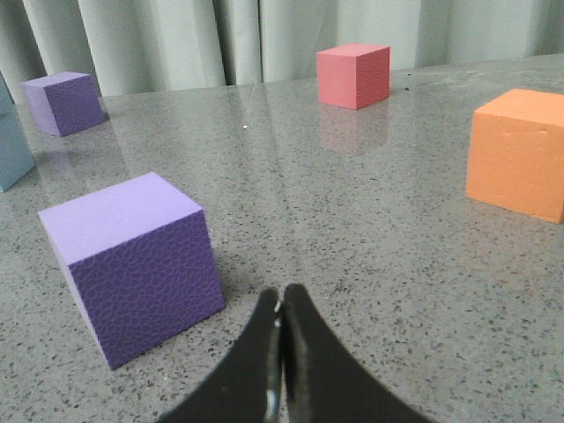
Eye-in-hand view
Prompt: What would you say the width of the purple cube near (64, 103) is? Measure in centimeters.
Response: 8.0

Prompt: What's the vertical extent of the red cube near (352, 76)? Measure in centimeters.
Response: 5.9

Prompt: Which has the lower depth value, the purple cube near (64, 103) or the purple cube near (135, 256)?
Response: purple cube near (135, 256)

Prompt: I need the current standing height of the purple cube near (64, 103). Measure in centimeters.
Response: 6.0

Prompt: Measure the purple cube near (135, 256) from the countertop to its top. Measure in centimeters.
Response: 6.1

